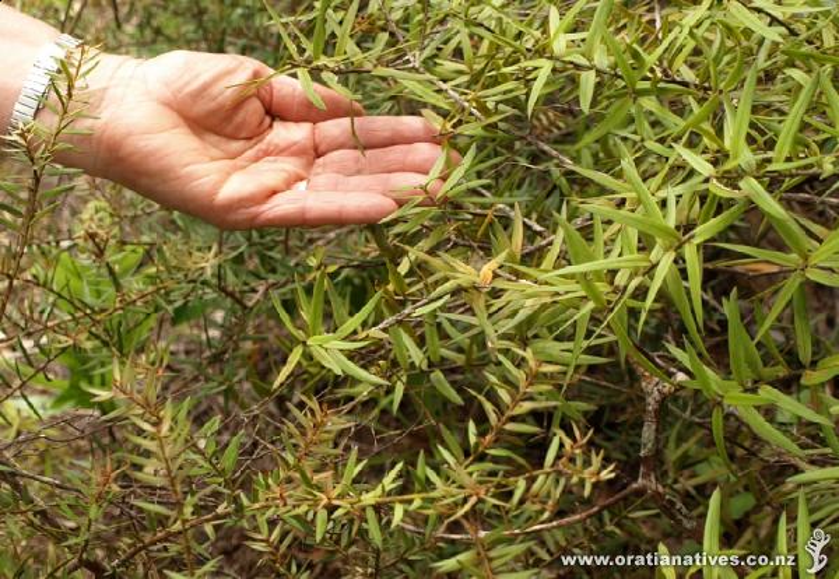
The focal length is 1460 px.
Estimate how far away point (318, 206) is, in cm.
80.8
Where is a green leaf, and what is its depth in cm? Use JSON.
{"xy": [635, 221], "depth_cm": 60.8}
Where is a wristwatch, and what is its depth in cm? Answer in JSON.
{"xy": [39, 81], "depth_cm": 85.1}
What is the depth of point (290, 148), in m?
0.885
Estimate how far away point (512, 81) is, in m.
0.717
